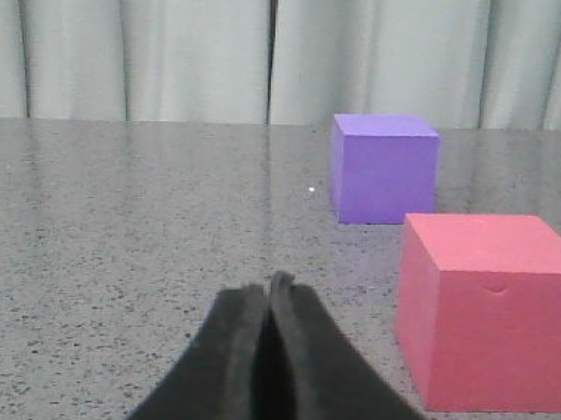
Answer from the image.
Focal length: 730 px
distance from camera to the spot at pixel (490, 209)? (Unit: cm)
51.4 cm
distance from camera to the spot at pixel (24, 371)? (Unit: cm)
30.8 cm
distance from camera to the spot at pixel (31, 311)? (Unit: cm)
35.6 cm
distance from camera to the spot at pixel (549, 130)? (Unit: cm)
72.7 cm
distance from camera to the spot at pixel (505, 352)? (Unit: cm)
28.5 cm
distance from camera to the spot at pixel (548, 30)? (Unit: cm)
67.7 cm
